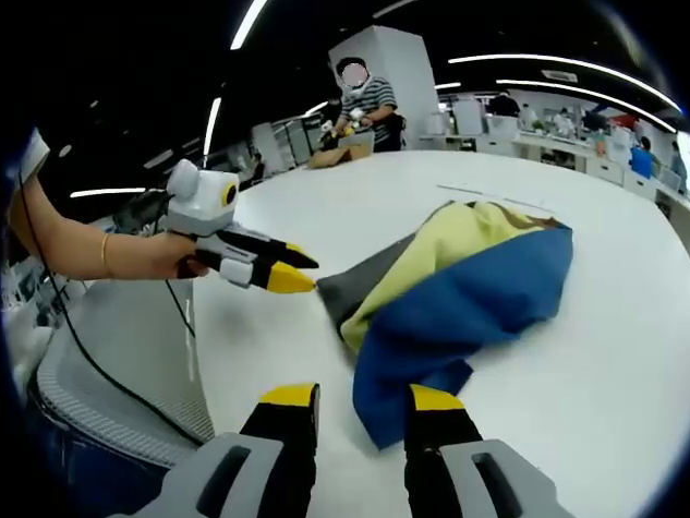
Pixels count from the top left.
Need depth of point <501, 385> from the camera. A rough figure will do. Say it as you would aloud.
One hundred fourteen millimetres.
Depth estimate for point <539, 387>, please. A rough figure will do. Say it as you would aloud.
Ninety-nine millimetres.
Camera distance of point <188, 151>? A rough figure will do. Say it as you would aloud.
Four thousand one hundred millimetres.
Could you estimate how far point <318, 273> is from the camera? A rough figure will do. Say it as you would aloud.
Three hundred four millimetres.
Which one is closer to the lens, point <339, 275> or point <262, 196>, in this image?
Point <339, 275>.
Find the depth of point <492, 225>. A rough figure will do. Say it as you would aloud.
Two hundred thirty-three millimetres.
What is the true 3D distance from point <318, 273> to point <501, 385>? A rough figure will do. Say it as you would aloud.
Two hundred forty-six millimetres.
